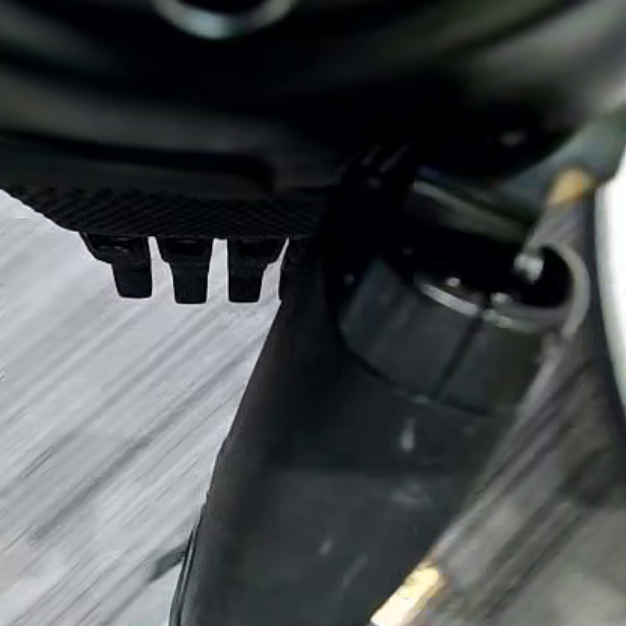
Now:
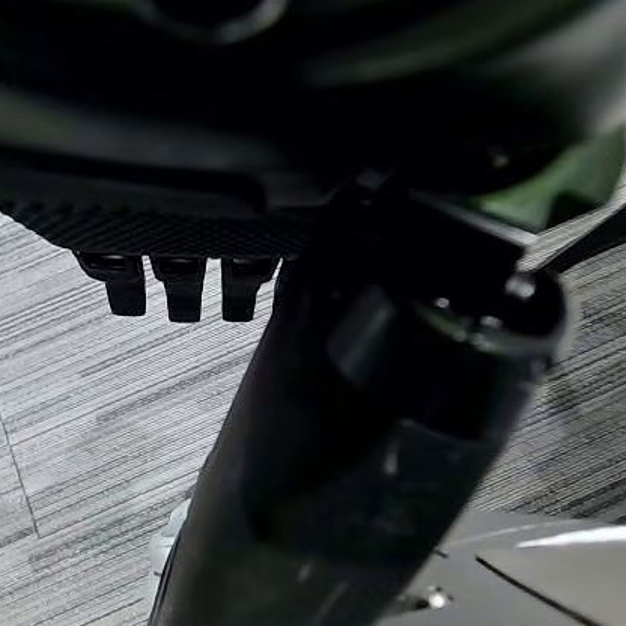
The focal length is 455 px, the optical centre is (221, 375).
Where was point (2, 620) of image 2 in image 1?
out of view
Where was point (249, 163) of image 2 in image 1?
on the gripper
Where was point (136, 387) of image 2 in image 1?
[93, 480]
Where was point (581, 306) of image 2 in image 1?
hidden
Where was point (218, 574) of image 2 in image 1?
on the gripper
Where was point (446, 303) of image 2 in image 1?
on the gripper
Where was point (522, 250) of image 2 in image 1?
on the gripper
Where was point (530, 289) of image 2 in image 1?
on the gripper
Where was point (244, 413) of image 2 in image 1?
on the gripper
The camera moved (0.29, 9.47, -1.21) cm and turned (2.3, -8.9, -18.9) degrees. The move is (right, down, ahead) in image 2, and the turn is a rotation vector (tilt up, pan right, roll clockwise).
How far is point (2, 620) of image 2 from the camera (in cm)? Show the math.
Match in image 1: out of view, so can't triangulate
Depth by eye ~ 54.7 cm
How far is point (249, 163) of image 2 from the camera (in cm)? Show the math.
Match in image 1: it moves with the camera, so can't triangulate
Depth by eye ~ 5.2 cm
